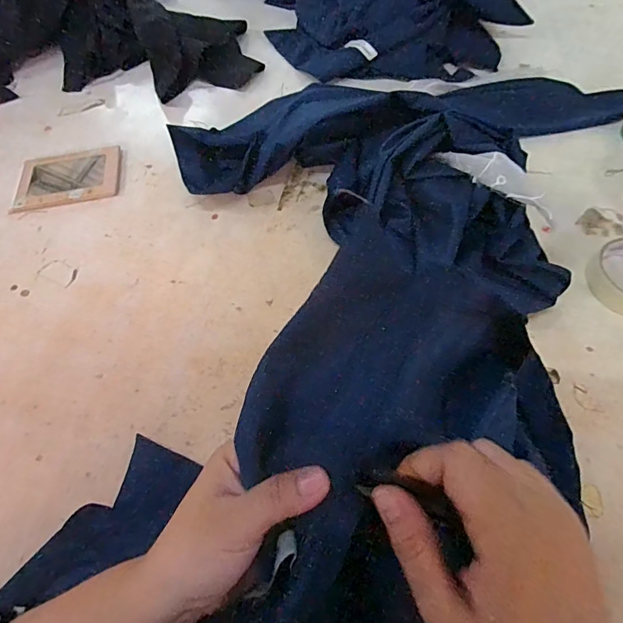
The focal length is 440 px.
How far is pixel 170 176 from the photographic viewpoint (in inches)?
21.47

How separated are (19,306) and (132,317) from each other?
0.125 metres

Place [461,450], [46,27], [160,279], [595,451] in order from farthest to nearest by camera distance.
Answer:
[46,27] > [160,279] > [595,451] > [461,450]

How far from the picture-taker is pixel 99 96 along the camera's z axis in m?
0.658

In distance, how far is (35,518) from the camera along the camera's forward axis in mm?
334

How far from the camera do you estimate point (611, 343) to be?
0.408 metres

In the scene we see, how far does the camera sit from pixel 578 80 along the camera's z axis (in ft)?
2.109

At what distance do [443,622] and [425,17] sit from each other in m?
0.742

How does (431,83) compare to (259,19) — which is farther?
(259,19)

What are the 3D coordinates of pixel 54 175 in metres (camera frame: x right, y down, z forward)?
(-0.334, -0.177, 0.540)

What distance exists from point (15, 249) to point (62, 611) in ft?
1.307

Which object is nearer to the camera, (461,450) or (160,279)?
(461,450)

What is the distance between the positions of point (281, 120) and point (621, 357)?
1.385ft

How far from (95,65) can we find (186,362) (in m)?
0.579

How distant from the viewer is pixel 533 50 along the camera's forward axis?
0.671m

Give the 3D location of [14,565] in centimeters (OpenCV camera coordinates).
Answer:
(-21.8, 18.4, 31.6)

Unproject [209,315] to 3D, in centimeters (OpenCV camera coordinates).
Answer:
(-10.3, 0.3, 43.0)

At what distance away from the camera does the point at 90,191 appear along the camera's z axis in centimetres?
52.5

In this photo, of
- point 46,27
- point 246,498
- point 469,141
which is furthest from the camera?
point 46,27

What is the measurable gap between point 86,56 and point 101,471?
2.202 ft

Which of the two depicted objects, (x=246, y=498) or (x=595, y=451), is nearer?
(x=246, y=498)

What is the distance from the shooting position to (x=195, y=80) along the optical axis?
659mm

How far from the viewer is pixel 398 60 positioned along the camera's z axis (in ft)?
2.116
